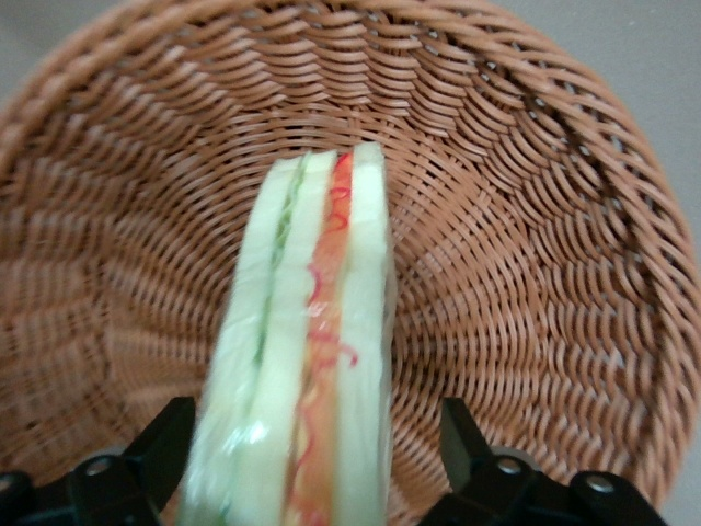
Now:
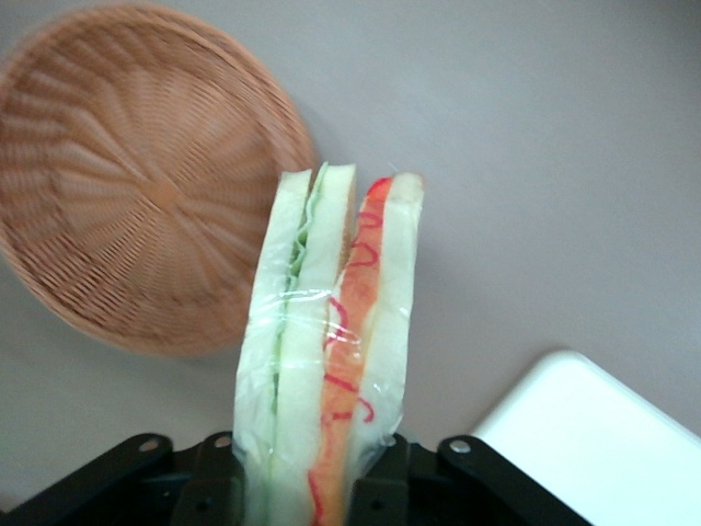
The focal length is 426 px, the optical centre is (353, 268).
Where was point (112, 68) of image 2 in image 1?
[276, 91]
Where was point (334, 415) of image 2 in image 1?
moved
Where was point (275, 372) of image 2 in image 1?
moved
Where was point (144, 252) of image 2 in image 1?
hidden
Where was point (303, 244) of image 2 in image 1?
moved
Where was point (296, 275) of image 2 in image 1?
moved
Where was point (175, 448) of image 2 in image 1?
on the gripper
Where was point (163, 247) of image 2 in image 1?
hidden
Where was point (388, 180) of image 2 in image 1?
moved
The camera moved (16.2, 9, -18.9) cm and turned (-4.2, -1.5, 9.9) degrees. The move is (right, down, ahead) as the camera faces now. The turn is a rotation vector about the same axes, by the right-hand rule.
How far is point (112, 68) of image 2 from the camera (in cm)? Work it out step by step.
In image 1: (276, 91)
Lens distortion: small
Corrected for the turn = (276, 91) rotated by (4.2, 1.5, -9.9) degrees = (252, 70)
Parallax in x = 252 - 112 = 140 px
Pixels from centre = 252 - 353 = -101 px
Depth = (focal length * move right - pixels from centre * move ahead) / parallax = (426 * 16.2 - (-101) * (-18.9)) / 140 = (6901.2 - 1908.9) / 140 = 4992.3 / 140 = 35.7 cm
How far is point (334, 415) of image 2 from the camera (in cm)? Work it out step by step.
In image 1: it moved, so can't triangulate
Depth: about 10.0 cm
